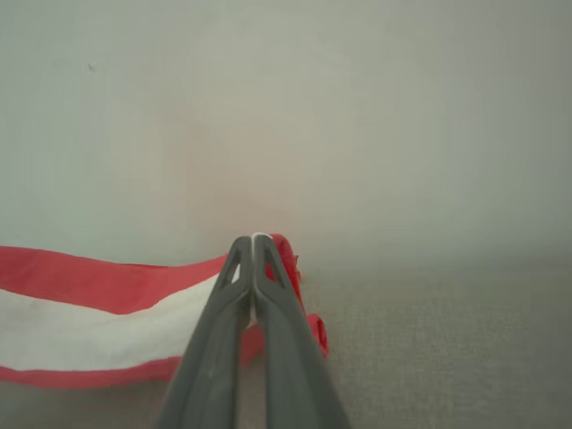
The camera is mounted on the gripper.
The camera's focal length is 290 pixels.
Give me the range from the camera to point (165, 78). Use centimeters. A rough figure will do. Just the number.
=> 33
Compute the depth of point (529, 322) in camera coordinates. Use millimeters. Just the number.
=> 220
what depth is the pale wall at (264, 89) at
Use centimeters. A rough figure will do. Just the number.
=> 32
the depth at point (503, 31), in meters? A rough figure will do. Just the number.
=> 0.26
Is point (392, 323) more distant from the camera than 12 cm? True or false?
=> True
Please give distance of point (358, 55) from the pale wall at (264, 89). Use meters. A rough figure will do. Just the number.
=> 0.10
